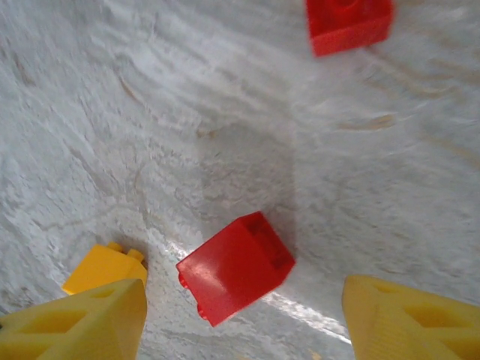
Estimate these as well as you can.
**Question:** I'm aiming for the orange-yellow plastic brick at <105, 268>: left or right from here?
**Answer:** left

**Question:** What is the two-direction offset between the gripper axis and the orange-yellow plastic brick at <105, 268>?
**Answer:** left: 0.075 meters, down: 0.040 meters

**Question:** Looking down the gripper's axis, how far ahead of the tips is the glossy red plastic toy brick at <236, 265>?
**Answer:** about 0.024 meters

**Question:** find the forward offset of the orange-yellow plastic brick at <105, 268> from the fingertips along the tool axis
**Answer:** about 0.054 meters

